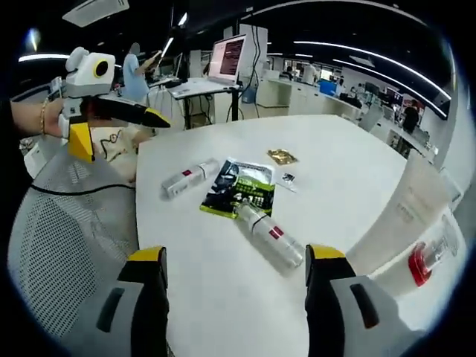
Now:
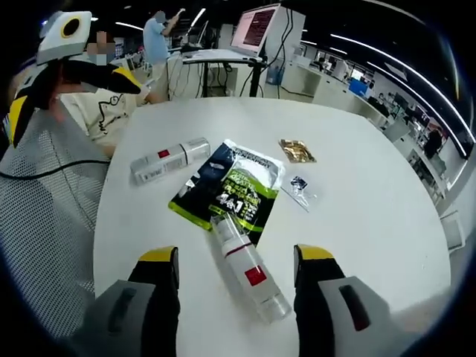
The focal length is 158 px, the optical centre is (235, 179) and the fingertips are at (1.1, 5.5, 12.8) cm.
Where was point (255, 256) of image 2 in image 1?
[272, 222]
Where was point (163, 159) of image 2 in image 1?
[188, 176]
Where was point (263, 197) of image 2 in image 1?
[265, 190]
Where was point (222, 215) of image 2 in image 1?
[243, 204]
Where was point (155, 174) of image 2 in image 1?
[182, 189]
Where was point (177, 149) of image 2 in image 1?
[196, 168]
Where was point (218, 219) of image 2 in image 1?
[240, 206]
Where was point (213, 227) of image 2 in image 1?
[239, 213]
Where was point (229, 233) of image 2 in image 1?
[251, 212]
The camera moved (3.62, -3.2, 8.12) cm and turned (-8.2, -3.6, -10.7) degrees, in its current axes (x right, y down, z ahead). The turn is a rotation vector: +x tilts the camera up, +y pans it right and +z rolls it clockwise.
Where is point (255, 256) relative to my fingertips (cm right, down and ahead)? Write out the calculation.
In image 1: (272, 222)
Lens distortion: too large to triangulate
Depth by eye ≈ 13.0 cm
Right of the camera ≈ 1.8 cm
Down from the camera ≈ 7.1 cm
From the fingertips = (right, down, depth) - fingertips = (1.8, 7.1, 13.0) - (1.1, 5.5, 12.8) = (0.7, 1.6, 0.2) cm
Between the fingers? maybe
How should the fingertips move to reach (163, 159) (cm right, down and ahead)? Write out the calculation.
In image 1: (188, 176)
Lens distortion: too large to triangulate
Depth by eye ≈ 20.1 cm
Right of the camera ≈ -9.9 cm
Down from the camera ≈ -2.7 cm
From the fingertips = (right, down, depth) - fingertips = (-9.9, -2.7, 20.1) - (1.1, 5.5, 12.8) = (-11.0, -8.2, 7.3) cm
Between the fingers? no
